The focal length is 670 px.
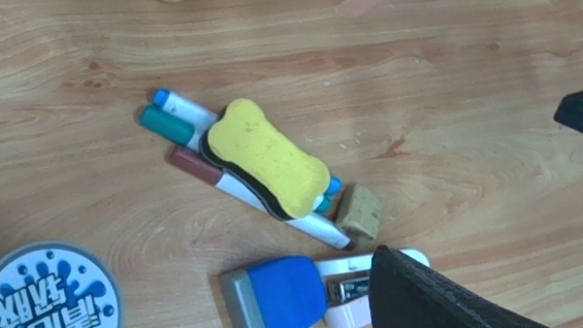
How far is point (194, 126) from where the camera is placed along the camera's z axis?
37.6cm

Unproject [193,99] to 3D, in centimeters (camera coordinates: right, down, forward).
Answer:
(-5.8, -3.8, 39.0)

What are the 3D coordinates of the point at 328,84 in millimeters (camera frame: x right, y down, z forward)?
(21, -50, 429)

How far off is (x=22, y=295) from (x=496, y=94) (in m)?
0.34

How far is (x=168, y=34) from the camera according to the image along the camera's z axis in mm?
390

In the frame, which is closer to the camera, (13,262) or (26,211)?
(13,262)

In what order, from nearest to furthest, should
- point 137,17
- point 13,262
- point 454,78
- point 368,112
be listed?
point 13,262 → point 137,17 → point 368,112 → point 454,78

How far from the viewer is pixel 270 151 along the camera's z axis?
0.37 m

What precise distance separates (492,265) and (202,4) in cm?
25.0

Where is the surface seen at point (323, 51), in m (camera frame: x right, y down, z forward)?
(0.018, -0.071, 0.432)

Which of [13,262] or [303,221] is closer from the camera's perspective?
[13,262]

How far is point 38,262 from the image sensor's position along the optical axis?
27.3 cm

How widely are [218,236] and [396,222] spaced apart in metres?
0.12

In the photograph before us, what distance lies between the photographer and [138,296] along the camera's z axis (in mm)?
357

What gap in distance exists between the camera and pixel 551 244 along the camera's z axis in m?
0.48

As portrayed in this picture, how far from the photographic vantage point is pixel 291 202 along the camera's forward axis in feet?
1.22

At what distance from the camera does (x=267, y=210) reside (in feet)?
1.26

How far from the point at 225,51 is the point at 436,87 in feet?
0.48

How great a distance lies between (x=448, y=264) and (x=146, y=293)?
0.644 feet

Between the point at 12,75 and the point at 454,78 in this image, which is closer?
the point at 12,75

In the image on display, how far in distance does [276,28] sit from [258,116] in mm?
75

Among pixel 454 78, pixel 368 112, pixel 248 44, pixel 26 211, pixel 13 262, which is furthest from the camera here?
pixel 454 78

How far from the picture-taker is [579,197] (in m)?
0.50
